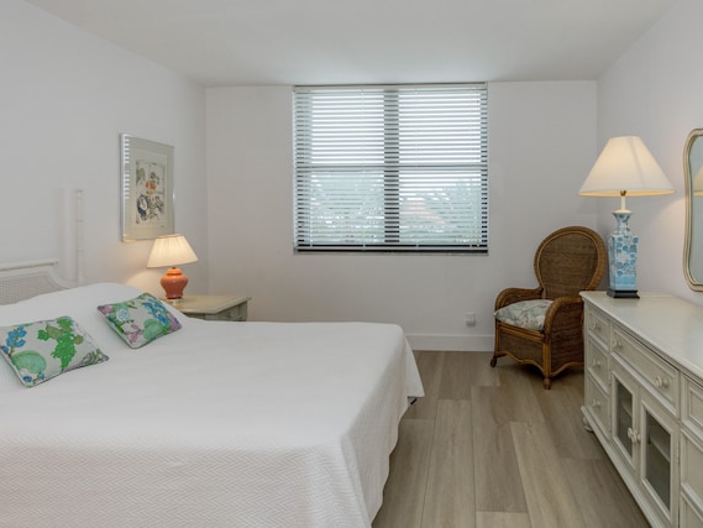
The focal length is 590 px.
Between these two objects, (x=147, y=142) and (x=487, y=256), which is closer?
(x=147, y=142)

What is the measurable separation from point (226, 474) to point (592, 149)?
14.5 feet

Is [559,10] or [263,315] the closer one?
[559,10]

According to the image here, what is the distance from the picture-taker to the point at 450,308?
17.4ft

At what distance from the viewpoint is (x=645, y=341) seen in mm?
2234

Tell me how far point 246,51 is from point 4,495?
3.28 meters

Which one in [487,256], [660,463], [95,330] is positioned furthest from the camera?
[487,256]

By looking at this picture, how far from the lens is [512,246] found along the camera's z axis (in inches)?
204

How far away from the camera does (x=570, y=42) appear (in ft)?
13.0

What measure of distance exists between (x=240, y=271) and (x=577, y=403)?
124 inches

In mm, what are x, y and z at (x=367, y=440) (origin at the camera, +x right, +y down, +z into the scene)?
(57, 631, 2093)

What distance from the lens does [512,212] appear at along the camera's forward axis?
5.16 meters

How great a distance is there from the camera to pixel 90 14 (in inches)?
134

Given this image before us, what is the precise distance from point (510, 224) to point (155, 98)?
10.3ft

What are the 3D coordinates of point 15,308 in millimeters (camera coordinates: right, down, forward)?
(-1543, 204, 2702)

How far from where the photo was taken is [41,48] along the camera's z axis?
10.9 ft

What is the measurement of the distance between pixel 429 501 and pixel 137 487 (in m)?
1.29

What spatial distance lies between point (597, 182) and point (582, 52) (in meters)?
1.47

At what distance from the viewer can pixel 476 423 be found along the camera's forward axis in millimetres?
3475

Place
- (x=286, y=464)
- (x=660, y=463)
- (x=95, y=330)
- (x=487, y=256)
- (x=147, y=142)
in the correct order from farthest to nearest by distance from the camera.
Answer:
(x=487, y=256) → (x=147, y=142) → (x=95, y=330) → (x=660, y=463) → (x=286, y=464)

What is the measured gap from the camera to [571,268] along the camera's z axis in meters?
4.67

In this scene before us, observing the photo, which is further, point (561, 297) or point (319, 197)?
point (319, 197)

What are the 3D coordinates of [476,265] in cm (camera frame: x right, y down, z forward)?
(111, 1, 523)
